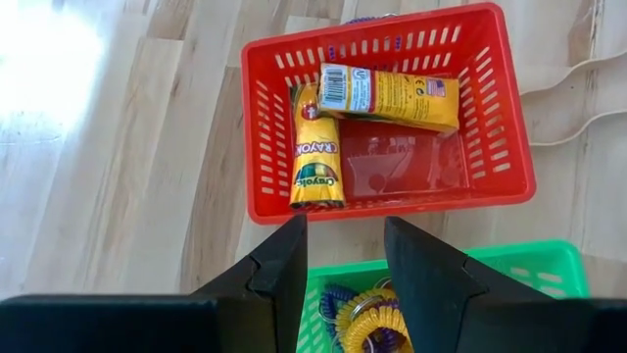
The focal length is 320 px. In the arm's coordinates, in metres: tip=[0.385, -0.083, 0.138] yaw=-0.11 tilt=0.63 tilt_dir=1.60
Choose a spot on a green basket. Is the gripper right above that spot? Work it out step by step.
Green basket: pixel (543, 264)
Spot straight below the gripper: (348, 251)
Gap right in the picture ≈ 0.104 m
Gap up in the picture ≈ -0.011 m
Picture right, in the arm's axes = (cos(yaw), sin(yaw)) = (cos(-0.11), sin(-0.11)) = (0.994, -0.110)
Picture up, in the arm's axes = (-sin(yaw), cos(yaw)) = (0.110, 0.994)
Move = gap right * picture right + gap up * picture up = 0.104 * (0.994, -0.110) + (-0.011) * (0.110, 0.994) = (0.102, -0.022) m
Goal = tip + move = (0.385, -0.083) + (0.102, -0.022) = (0.487, -0.105) m
Distance to move = sqrt(0.102^2 + (-0.022)^2) = 0.104 m
Lined up (within 0.02 m)? 0.104 >= 0.02, so no
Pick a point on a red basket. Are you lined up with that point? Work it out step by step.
Red basket: pixel (414, 171)
Spot straight below the gripper: (348, 251)
Gap right in the picture ≈ 0.049 m
Gap up in the picture ≈ 0.053 m
Picture right, in the arm's axes = (cos(yaw), sin(yaw)) = (cos(-0.11), sin(-0.11)) = (0.994, -0.110)
Picture up, in the arm's axes = (-sin(yaw), cos(yaw)) = (0.110, 0.994)
Move = gap right * picture right + gap up * picture up = 0.049 * (0.994, -0.110) + 0.053 * (0.110, 0.994) = (0.055, 0.047) m
Goal = tip + move = (0.385, -0.083) + (0.055, 0.047) = (0.440, -0.036) m
Distance to move = sqrt(0.055^2 + 0.047^2) = 0.072 m
Lined up (within 0.02 m)? 0.072 >= 0.02, so no
